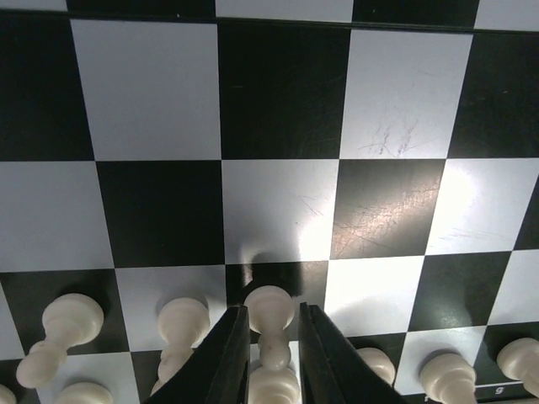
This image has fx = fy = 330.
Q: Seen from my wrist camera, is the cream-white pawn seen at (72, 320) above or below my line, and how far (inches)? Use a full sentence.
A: Aligning the fingers with the cream-white pawn seen at (72, 320), as seen in the wrist camera, takes a vertical move of 0.2 in up.
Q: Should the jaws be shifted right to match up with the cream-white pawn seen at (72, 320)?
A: No
